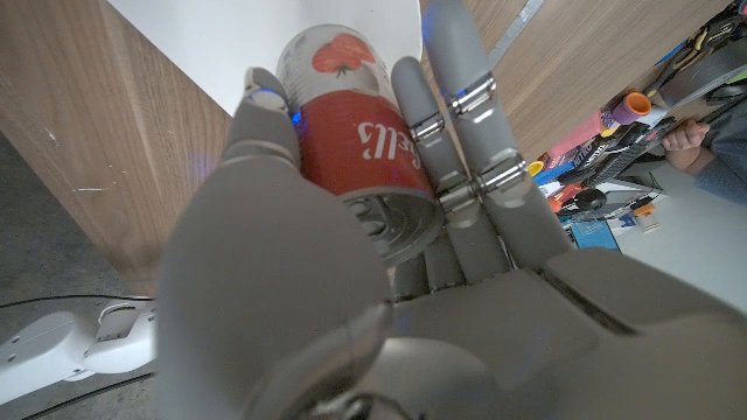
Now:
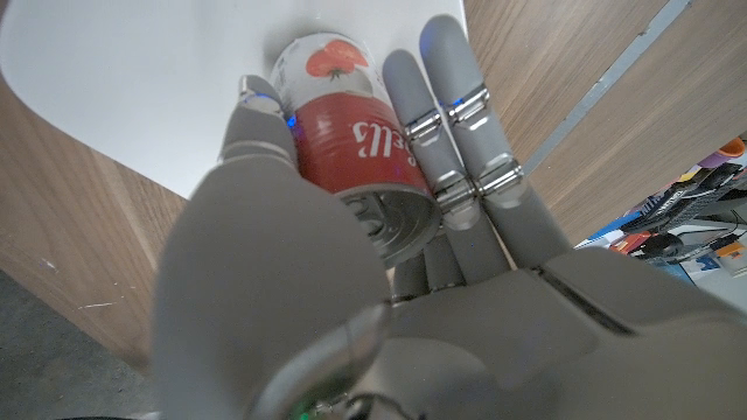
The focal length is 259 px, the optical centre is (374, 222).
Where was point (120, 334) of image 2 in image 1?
[108, 226]
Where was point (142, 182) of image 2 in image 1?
[145, 58]
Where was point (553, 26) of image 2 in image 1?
out of view
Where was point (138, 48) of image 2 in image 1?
out of view
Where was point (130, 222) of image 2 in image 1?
[130, 99]
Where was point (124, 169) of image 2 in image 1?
[130, 42]
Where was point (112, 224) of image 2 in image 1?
[114, 99]
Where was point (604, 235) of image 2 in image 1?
[544, 185]
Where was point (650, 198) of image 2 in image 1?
[579, 149]
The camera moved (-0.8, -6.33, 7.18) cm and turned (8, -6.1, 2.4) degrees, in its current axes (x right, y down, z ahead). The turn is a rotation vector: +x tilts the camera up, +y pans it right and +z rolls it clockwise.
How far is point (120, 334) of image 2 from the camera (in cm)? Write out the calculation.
In image 1: (108, 226)
Lens distortion: small, but non-square pixels can throw off triangulation
Depth by eye ≈ 36.4 cm
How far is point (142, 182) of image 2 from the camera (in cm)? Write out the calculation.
In image 1: (145, 58)
Lens distortion: small, but non-square pixels can throw off triangulation
Depth by eye ≈ 19.2 cm
